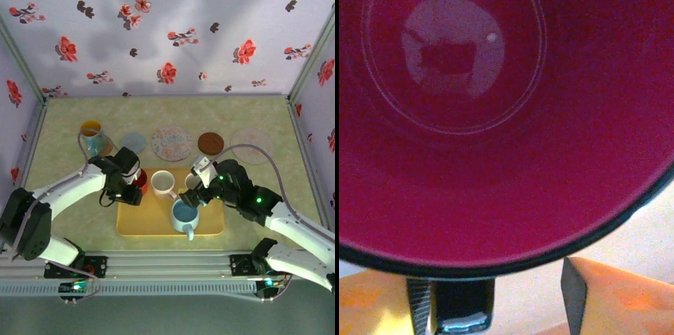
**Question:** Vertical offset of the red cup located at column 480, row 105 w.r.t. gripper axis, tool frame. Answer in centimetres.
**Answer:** 4cm up.

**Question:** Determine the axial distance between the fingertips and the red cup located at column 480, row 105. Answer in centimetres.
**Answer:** Approximately 5cm.

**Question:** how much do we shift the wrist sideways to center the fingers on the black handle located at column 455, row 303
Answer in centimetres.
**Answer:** 1cm to the left.

